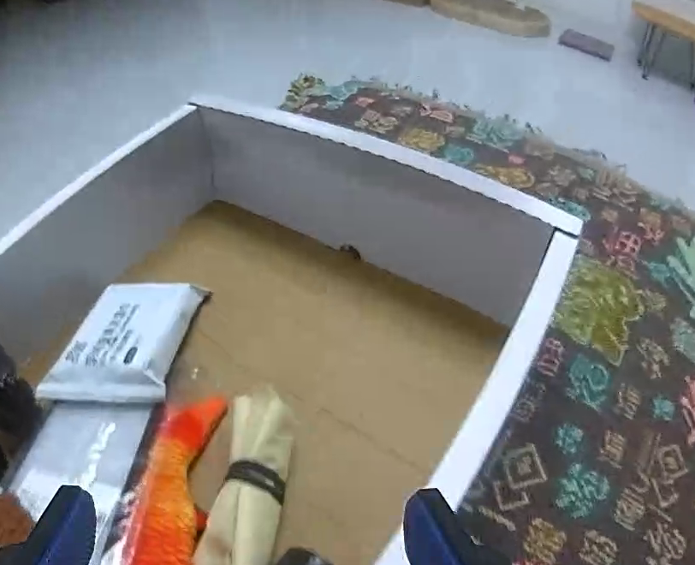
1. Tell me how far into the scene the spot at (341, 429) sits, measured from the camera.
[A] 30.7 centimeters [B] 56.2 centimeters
[A] 30.7 centimeters
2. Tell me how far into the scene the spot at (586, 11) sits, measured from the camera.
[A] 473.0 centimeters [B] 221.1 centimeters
[B] 221.1 centimeters
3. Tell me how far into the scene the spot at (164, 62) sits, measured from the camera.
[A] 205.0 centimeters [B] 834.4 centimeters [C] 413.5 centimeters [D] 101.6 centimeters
[A] 205.0 centimeters
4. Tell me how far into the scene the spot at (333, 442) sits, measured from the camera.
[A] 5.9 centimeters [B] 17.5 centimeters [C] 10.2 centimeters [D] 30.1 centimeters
[D] 30.1 centimeters
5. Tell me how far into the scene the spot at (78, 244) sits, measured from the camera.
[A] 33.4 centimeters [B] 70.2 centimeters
[A] 33.4 centimeters
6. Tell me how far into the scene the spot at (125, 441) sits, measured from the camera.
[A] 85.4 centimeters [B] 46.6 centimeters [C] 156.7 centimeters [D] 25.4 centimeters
[D] 25.4 centimeters
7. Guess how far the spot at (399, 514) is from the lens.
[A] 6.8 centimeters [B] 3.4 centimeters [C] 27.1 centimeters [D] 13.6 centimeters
[C] 27.1 centimeters
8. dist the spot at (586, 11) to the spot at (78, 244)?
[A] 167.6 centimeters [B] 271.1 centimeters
[B] 271.1 centimeters
